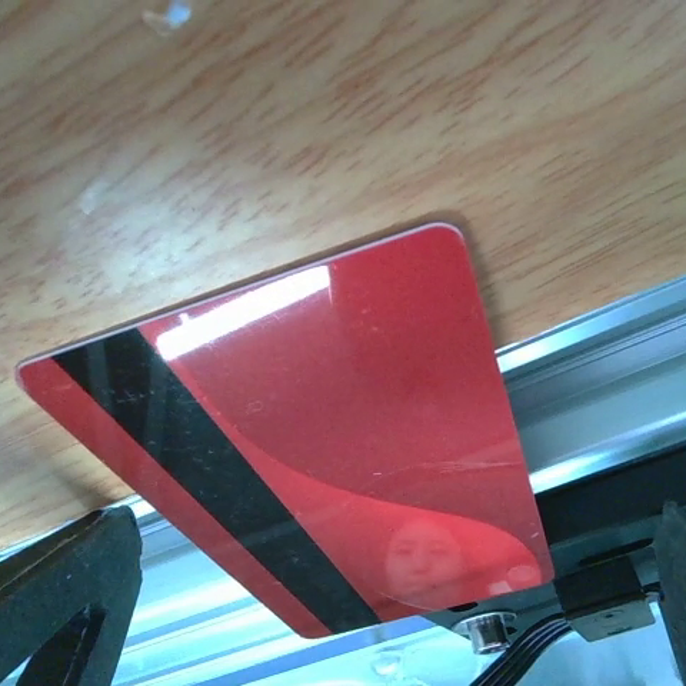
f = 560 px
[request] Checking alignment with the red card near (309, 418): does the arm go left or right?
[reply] left
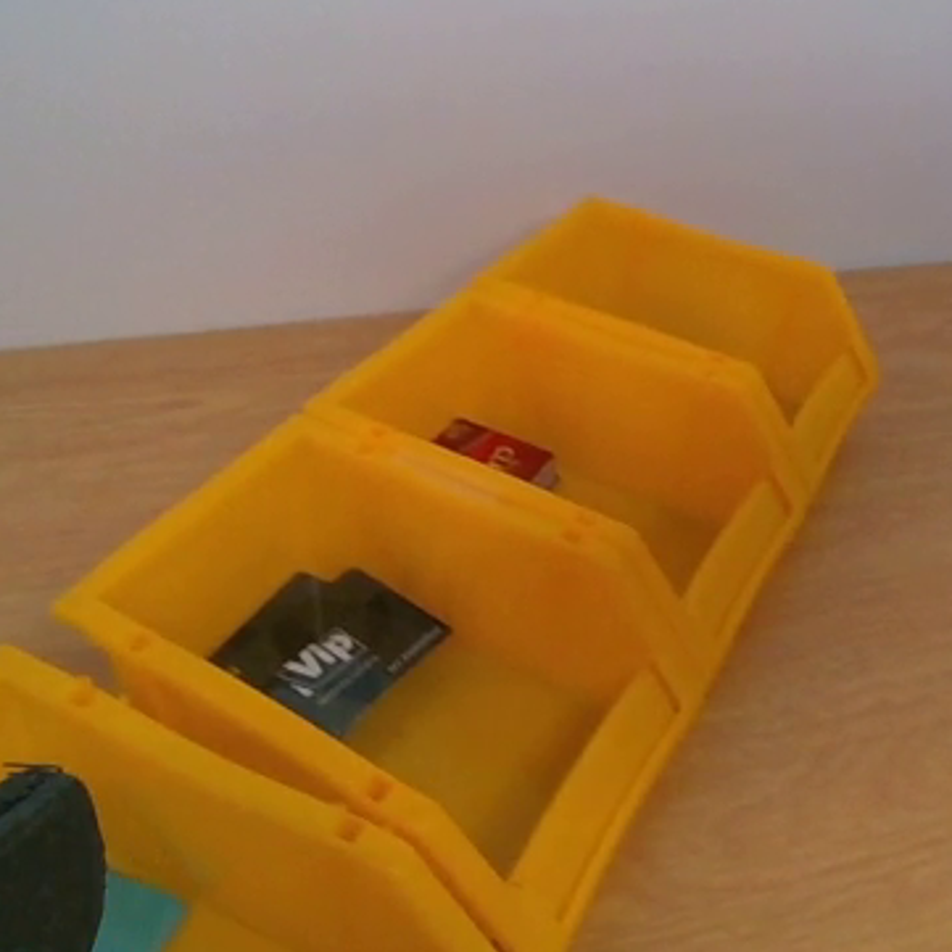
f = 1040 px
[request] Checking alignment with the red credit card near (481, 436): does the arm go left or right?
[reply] left
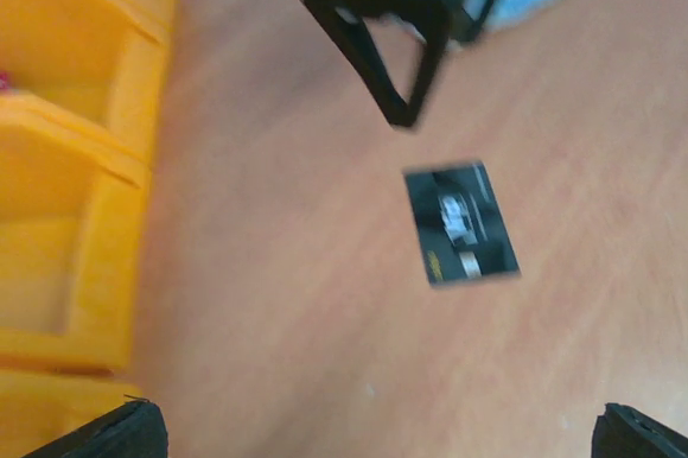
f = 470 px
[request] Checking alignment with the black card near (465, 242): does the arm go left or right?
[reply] right
